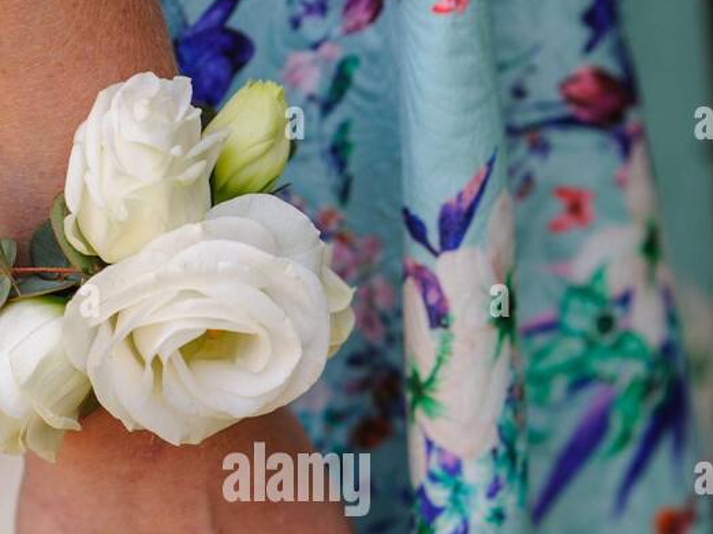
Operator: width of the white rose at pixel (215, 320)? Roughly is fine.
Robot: Somewhere near 58 mm.
